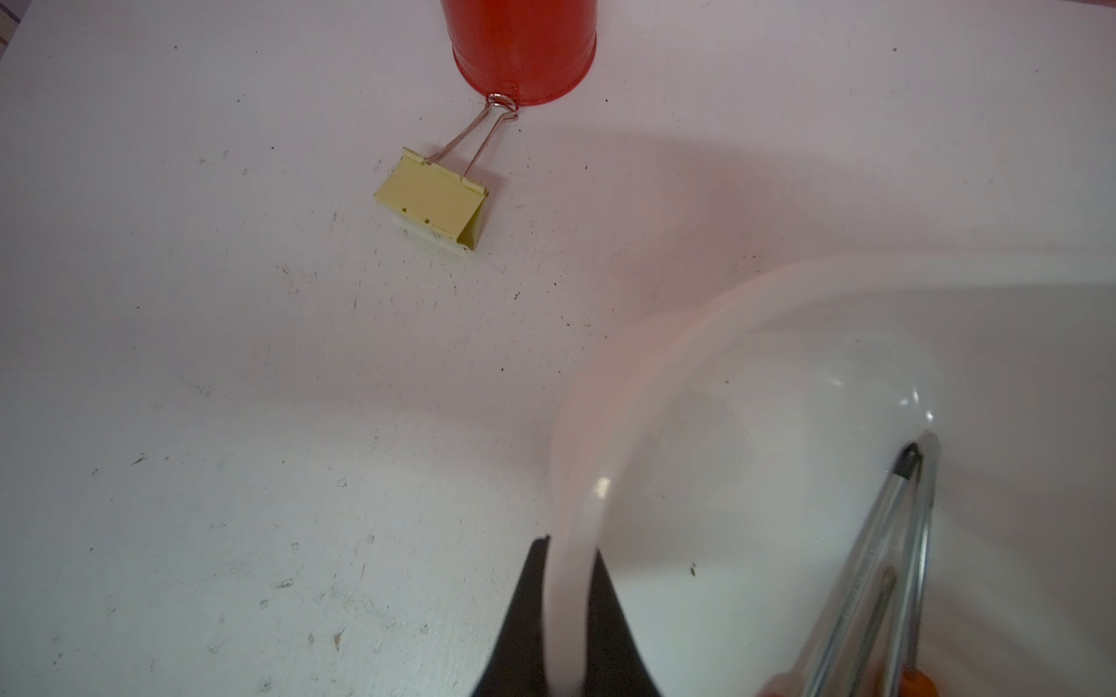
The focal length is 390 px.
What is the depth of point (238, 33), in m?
0.256
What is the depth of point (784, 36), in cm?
25.1
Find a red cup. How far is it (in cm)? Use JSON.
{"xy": [525, 45], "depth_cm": 21.0}
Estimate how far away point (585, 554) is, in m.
0.083
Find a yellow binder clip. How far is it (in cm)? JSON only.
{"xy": [436, 199], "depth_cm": 20.0}
